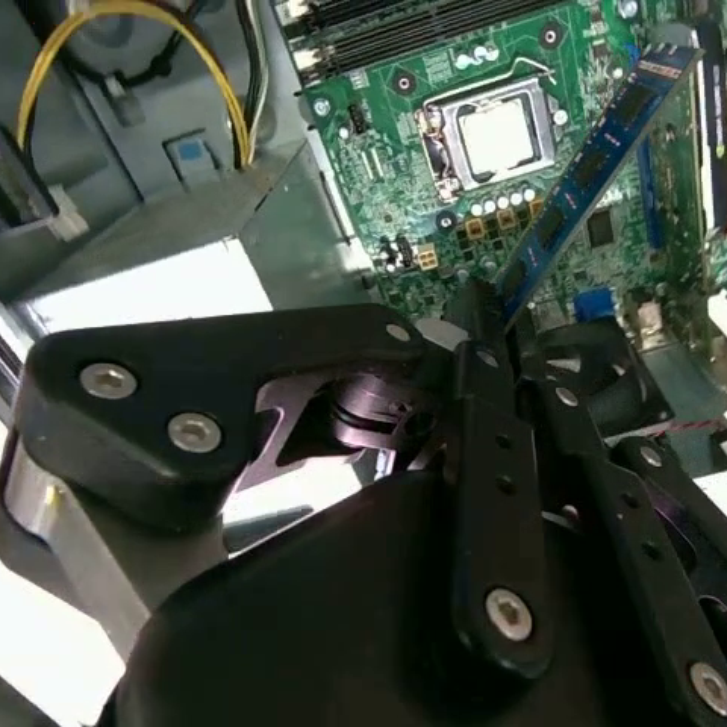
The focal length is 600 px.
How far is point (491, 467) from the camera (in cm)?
8.8
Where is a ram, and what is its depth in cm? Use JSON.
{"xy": [592, 159], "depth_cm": 15.0}
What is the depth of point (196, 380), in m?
0.08
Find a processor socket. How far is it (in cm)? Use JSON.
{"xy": [496, 137], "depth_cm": 30.7}
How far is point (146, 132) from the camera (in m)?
0.31
